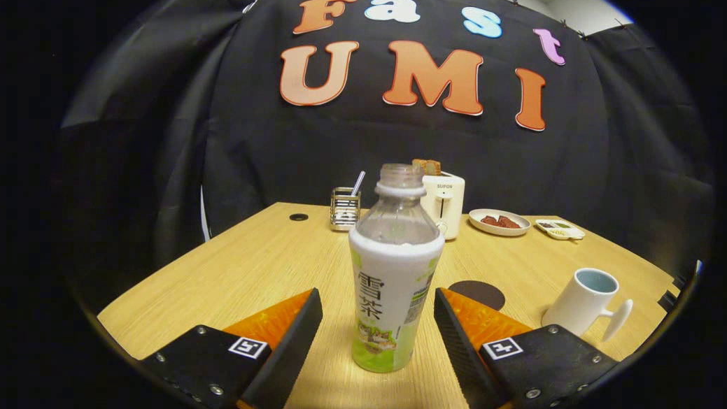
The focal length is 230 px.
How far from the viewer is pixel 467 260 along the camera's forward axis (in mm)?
367

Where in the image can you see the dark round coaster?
[481, 292]

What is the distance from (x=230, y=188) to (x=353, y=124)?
0.514 meters

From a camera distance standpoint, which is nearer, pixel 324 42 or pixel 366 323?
pixel 366 323

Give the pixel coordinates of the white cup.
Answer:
[586, 303]

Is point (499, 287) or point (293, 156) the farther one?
point (293, 156)

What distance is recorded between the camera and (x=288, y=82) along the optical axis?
65.6 cm

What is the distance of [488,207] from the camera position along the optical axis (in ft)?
2.358

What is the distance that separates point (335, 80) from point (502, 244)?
2.375 feet

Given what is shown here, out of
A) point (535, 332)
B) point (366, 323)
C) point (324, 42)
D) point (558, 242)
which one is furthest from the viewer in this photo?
point (324, 42)

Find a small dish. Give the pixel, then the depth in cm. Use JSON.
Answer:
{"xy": [560, 228], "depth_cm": 49.3}

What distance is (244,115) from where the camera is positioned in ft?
2.266

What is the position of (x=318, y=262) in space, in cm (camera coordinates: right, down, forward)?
(-7.8, 11.2, 37.3)

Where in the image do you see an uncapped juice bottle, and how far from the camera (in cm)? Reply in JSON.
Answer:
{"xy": [394, 268], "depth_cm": 11.0}

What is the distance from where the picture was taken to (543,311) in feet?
0.680

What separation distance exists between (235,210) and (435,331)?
0.803 meters

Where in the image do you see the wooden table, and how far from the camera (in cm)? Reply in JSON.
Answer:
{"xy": [256, 268], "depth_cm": 33.5}

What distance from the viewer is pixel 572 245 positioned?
38.9 centimetres

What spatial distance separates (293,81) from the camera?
65.5 centimetres

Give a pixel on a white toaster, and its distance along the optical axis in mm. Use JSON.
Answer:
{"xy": [443, 204], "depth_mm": 423}

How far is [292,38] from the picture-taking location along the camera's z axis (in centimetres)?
60.5

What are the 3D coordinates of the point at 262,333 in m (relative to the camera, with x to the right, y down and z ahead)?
(-0.051, 0.072, 0.088)

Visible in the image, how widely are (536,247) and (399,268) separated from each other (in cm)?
46.8
